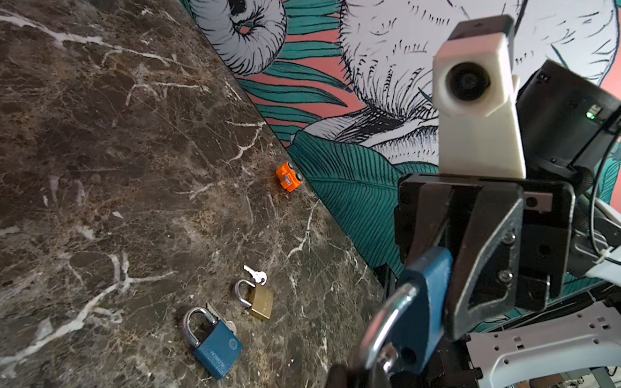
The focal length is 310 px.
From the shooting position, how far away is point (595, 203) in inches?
9.28

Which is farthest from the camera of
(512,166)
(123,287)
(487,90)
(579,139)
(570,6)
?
(570,6)

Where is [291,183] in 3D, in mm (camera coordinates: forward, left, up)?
(549, 28, 16)

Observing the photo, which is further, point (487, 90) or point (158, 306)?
point (158, 306)

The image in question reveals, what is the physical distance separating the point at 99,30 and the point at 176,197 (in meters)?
0.214

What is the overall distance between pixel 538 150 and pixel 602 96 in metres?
0.047

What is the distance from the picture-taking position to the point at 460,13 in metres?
0.541

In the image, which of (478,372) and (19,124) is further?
(478,372)

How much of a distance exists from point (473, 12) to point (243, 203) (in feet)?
1.649

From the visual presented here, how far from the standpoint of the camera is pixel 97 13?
42.8 cm

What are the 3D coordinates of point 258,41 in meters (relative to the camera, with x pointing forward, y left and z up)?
(0.673, 0.100, 0.291)

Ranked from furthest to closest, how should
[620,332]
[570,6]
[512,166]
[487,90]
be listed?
[570,6], [620,332], [512,166], [487,90]

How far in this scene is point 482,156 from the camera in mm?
174

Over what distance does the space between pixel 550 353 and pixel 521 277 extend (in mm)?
308

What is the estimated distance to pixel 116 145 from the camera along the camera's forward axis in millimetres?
353

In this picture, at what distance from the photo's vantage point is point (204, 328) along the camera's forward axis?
0.320 metres

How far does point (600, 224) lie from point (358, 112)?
0.481 meters

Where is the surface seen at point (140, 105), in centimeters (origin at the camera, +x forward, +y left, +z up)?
(40.6, 19.4, 9.7)

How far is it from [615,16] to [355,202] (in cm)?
56.5

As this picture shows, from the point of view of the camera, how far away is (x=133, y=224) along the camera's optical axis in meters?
0.321

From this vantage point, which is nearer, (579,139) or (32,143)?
(579,139)

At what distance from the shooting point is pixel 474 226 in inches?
5.67

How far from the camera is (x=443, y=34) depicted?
22.05 inches
